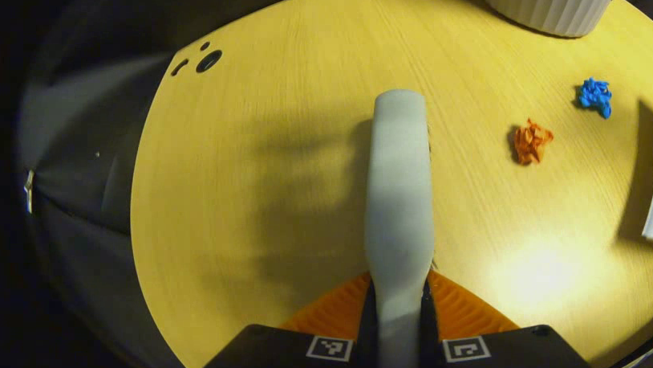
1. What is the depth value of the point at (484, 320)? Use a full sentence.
The point at (484, 320) lies at roughly 8.0 cm from the camera.
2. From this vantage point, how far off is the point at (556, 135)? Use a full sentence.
The point at (556, 135) is at a depth of 14.3 cm.
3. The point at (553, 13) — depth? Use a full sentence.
The distance between the lens and the point at (553, 13) is 13.5 cm.
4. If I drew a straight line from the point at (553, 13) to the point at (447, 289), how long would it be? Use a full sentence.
In the real scene, the point at (553, 13) and the point at (447, 289) are separated by 33.2 cm, point to point.
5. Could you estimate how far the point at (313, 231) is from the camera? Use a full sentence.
The point at (313, 231) appears at a camera distance of 18.8 cm.
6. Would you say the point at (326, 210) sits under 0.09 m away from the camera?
No.
